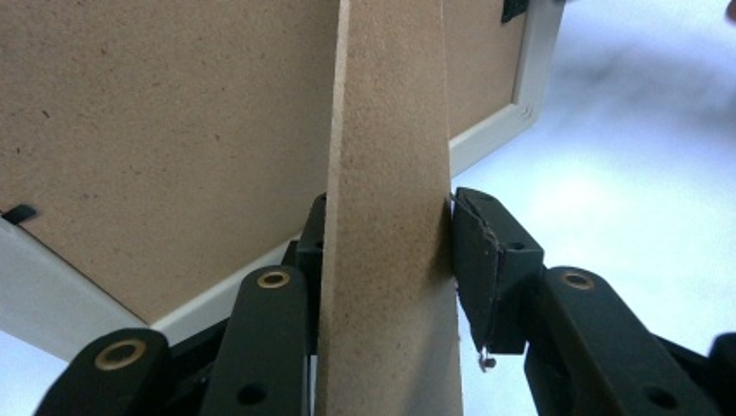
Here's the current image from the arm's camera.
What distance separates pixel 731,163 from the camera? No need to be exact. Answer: Its depth is about 21 centimeters.
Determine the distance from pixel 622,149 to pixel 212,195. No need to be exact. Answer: Close to 23 centimeters.
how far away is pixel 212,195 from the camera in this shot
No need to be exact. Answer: Approximately 14 centimeters.
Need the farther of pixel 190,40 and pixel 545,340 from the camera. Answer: Pixel 190,40 is the more distant one.
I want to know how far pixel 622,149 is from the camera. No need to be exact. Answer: Roughly 22 centimeters.
